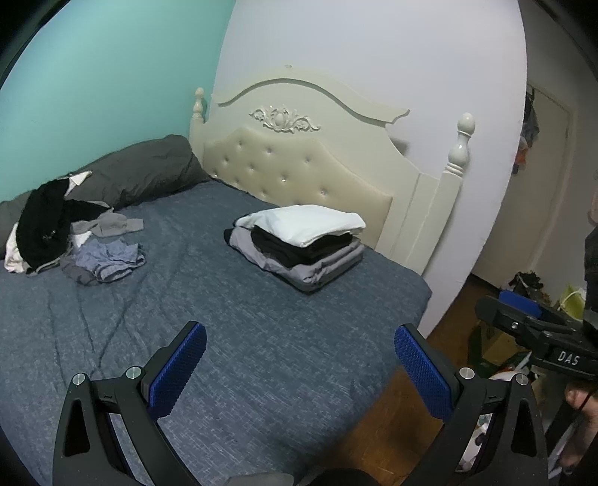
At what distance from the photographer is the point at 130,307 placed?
433 mm

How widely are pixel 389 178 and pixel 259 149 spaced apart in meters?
0.586

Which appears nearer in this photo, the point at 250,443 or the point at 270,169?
the point at 250,443

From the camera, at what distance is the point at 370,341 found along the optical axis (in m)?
0.496

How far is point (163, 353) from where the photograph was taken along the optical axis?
0.260 feet

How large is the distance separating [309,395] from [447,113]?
34.15 inches

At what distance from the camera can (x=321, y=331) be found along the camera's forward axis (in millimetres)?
508

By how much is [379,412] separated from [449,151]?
103.6 cm

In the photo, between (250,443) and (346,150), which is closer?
(250,443)

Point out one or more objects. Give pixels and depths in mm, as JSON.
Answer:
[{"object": "bed", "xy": [262, 337], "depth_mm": 473}, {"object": "headboard", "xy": [299, 168], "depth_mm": 874}, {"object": "dark grey duvet roll", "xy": [142, 168], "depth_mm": 811}]

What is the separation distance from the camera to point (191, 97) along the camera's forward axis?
992 mm

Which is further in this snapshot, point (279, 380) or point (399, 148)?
point (399, 148)

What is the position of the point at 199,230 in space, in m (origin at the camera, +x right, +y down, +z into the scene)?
(-0.353, -0.092, 0.761)

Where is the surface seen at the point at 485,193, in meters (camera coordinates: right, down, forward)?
(0.614, -0.208, 0.559)

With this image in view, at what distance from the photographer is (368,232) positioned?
0.780 metres

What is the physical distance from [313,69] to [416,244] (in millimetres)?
747

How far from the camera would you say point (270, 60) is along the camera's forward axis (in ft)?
2.629

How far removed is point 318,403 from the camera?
0.355m
